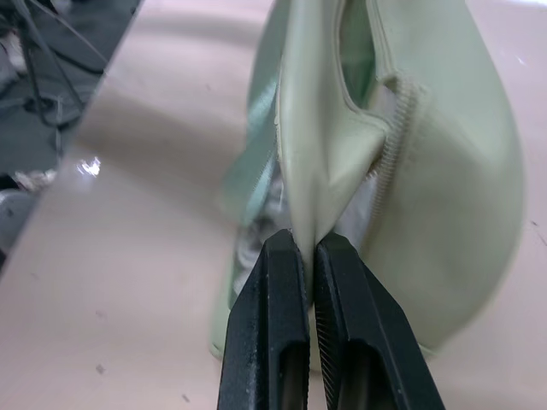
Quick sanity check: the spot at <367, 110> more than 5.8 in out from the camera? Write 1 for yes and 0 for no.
0

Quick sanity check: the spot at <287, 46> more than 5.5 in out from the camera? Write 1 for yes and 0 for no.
0

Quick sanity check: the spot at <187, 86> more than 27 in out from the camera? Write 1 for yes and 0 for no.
0

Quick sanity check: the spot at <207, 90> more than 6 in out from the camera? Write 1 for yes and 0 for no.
1

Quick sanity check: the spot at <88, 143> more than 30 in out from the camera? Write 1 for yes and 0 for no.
0

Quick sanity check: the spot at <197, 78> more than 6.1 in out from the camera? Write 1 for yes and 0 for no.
1

